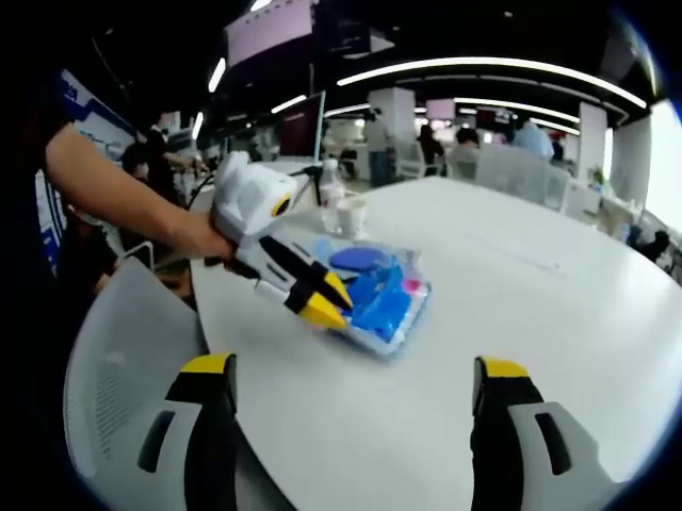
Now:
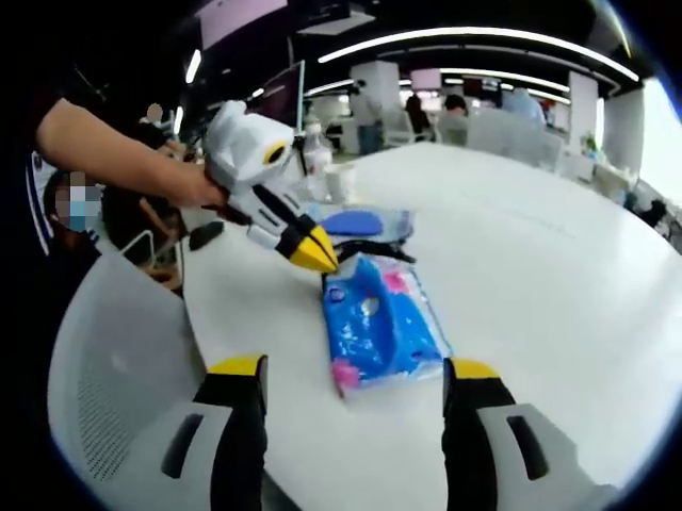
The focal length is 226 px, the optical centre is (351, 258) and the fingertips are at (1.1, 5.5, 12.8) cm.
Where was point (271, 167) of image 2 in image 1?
[279, 218]
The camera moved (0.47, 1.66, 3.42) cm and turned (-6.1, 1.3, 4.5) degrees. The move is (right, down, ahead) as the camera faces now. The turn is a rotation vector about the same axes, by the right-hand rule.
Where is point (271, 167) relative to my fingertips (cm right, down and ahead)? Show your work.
Same point in image 1: (279, 218)
Lens distortion: too large to triangulate
Estimated depth ≈ 20.3 cm
Right of the camera ≈ -8.0 cm
Down from the camera ≈ -9.1 cm
Offset = (right, down, depth) − fingertips = (-8.0, -9.1, 20.3) − (1.1, 5.5, 12.8) = (-9.1, -14.6, 7.5) cm
Would the fingertips close on that exact spot? no
